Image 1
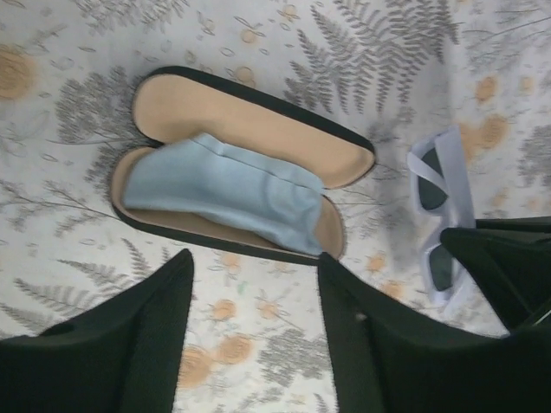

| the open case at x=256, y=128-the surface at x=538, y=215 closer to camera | The open case at x=256, y=128 |
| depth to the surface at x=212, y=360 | 0.300 m |
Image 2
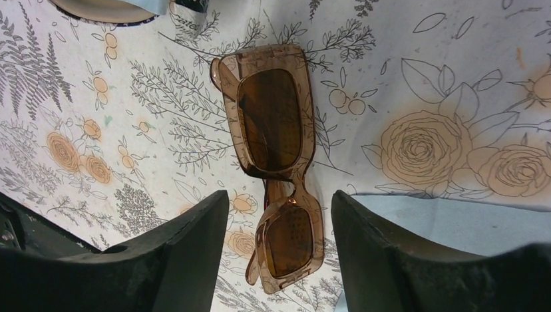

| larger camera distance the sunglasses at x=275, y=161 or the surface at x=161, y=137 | The surface at x=161, y=137 |
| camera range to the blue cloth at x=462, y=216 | 0.145 m |
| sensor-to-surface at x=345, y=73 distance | 0.139 m |
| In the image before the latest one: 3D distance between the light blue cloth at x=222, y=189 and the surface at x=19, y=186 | 0.124 m |
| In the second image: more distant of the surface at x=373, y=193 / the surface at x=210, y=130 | The surface at x=210, y=130 |
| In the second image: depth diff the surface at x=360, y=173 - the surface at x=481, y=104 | 0.035 m |
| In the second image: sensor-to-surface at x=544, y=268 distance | 0.031 m |
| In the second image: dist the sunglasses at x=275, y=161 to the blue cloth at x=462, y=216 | 0.100 m |
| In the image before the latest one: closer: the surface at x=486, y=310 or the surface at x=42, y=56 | The surface at x=42, y=56 |
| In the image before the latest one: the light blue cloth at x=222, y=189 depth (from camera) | 0.242 m |
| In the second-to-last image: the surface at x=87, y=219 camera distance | 0.239 m |
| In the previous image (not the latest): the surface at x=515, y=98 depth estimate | 0.333 m |
